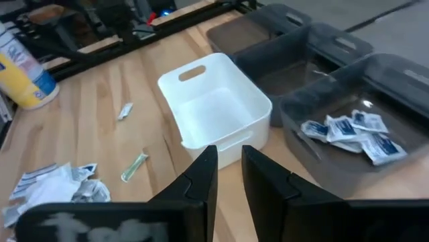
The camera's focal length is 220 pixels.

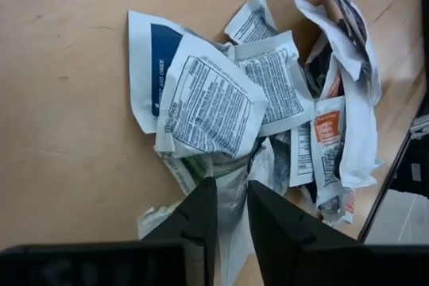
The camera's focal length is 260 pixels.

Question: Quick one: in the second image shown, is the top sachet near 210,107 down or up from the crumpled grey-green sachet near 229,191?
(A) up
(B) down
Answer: (A)

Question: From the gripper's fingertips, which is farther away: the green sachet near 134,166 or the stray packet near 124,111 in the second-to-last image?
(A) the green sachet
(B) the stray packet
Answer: (B)

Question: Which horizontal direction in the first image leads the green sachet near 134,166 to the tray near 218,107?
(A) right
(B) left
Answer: (A)

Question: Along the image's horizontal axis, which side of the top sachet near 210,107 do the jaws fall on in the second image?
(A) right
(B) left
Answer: (A)

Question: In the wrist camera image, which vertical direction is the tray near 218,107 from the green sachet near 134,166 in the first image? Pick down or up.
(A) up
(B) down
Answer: (A)

